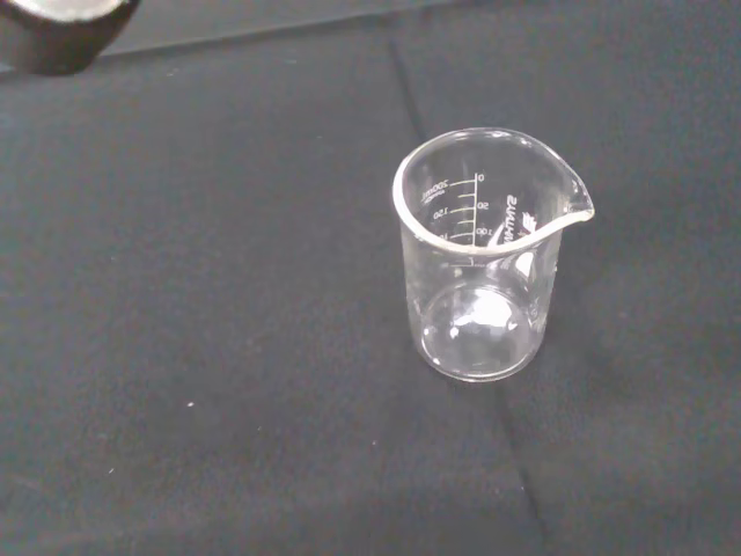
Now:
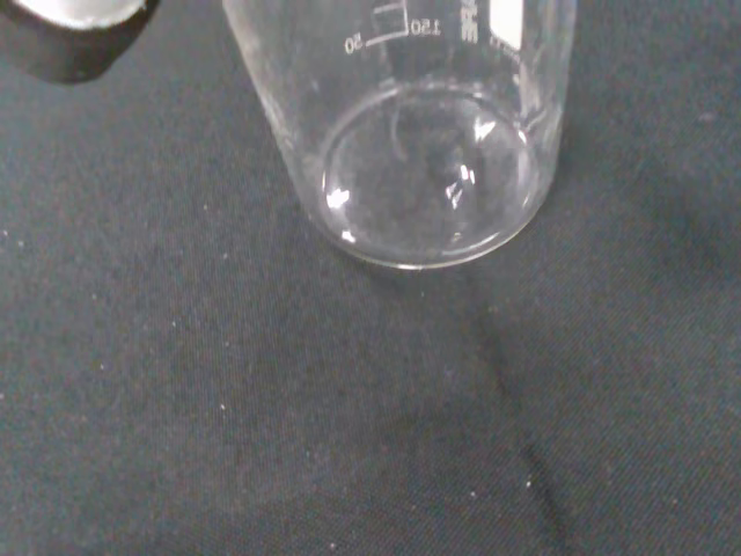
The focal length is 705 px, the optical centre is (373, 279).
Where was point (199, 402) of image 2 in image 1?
[363, 439]
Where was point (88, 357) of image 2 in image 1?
[305, 412]
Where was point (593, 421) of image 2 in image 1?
[554, 462]
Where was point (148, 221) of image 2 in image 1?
[330, 344]
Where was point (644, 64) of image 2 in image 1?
[592, 283]
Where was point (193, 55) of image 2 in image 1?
[348, 251]
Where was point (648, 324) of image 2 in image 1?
[584, 419]
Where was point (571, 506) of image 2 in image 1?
[542, 499]
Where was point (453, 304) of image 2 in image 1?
[489, 401]
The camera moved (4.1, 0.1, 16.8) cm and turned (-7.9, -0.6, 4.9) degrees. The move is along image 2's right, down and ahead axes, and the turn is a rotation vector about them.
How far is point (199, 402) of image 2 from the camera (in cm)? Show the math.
In image 1: (363, 439)
Lens distortion: small
With the camera's turn undone = (363, 439) rotated by (7.9, 0.6, -4.9) degrees = (380, 339)
Disparity in x = 380 - 199 = 181 px
Pixels from centre = 380 - 373 = 7 px
Depth = (focal length * move right - pixels from centre * move ahead) / disparity = (705 * 4.1 - 7 * 16.8) / 181 = (2890.5 - 117.6) / 181 = 2772.9 / 181 = 15.3 cm
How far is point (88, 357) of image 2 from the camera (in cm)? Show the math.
In image 1: (305, 412)
Lens distortion: small
With the camera's turn undone = (305, 412) rotated by (7.9, 0.6, -4.9) degrees = (321, 318)
Disparity in x = 321 - 88 = 233 px
Pixels from centre = 321 - 373 = -52 px
Depth = (focal length * move right - pixels from centre * move ahead) / disparity = (705 * 4.1 - (-52) * 16.8) / 233 = (2890.5 - (-873.6)) / 233 = 3764.1 / 233 = 16.2 cm
